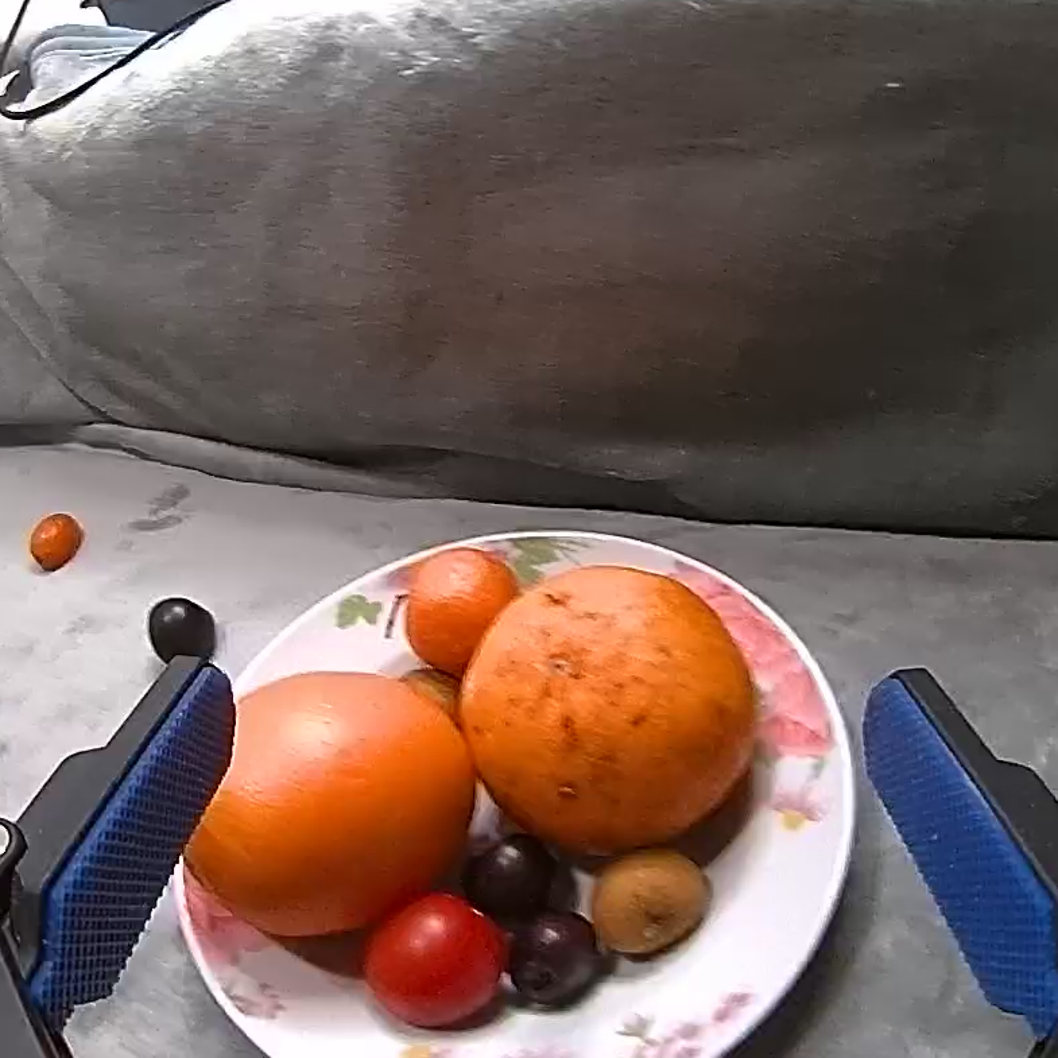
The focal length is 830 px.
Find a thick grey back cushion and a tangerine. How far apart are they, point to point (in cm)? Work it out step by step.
Thick grey back cushion: at (741, 200), depth ≈ 22.3 cm
Tangerine: at (458, 611), depth ≈ 22.7 cm
Gap across the image ≈ 14.0 cm
Depth gap = 22.7 - 22.3 = 0.4 cm
Total distance = √(gap across the image² + depth gap²) = √(14.0² + 0.4²) = 14.0 cm
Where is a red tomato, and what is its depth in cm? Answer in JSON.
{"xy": [434, 957], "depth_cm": 15.7}
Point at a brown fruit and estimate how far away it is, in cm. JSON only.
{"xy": [650, 900], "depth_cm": 16.7}
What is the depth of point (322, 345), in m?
0.302
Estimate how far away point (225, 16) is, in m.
0.267
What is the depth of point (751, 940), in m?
0.158
